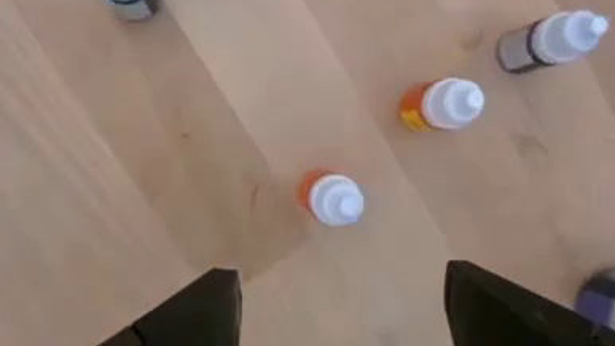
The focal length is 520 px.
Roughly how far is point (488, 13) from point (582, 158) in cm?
7.7

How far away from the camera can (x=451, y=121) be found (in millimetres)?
181

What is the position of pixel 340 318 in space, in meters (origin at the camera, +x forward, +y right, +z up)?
(0.218, 0.014, -0.062)

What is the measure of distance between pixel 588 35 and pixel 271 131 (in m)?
0.119

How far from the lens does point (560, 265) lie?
233mm

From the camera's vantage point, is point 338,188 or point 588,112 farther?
point 588,112

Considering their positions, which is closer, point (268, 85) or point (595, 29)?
point (595, 29)

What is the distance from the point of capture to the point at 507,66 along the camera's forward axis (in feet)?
0.724

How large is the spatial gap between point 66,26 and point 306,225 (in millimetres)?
122

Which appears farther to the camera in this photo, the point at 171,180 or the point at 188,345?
the point at 171,180

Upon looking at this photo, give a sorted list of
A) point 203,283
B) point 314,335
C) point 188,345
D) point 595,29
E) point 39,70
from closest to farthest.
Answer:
point 188,345 → point 203,283 → point 595,29 → point 39,70 → point 314,335

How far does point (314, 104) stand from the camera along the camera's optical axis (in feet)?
0.699

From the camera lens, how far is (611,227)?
0.236 metres

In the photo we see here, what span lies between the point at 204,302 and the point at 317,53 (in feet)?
0.493

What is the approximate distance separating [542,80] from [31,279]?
9.03 inches

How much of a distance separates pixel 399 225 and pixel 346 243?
0.079ft

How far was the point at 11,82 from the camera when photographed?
7.68 inches

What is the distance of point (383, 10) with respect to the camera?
0.216 metres

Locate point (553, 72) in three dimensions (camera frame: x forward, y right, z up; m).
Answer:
(0.229, 0.108, 0.044)

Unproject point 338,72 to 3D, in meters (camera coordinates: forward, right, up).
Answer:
(0.214, 0.013, 0.041)

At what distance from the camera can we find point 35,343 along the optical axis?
20.0 centimetres

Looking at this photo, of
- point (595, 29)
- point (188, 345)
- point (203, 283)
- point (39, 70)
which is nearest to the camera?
point (188, 345)

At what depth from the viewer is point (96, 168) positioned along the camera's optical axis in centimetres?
20.1
